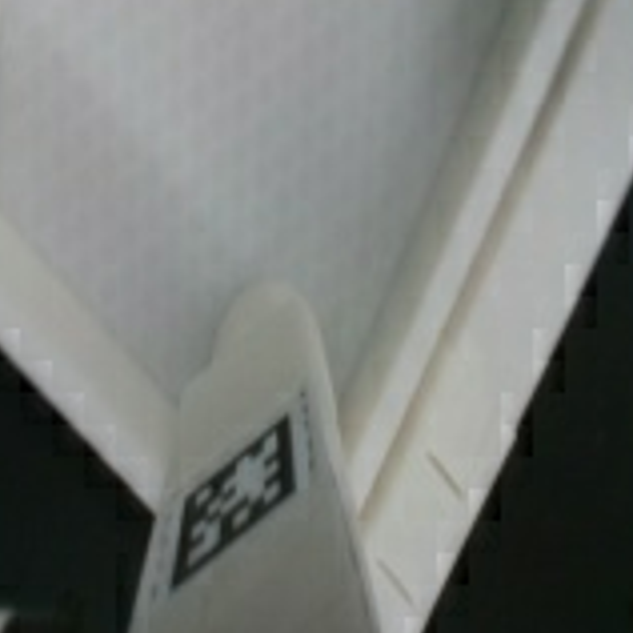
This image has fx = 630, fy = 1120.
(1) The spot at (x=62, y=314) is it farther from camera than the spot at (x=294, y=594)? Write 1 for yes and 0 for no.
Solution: 1
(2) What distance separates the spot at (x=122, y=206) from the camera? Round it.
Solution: About 16cm from the camera.
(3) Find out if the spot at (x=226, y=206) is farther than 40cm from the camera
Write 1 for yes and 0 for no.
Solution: 0
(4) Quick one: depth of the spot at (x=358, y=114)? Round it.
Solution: That's 17cm.
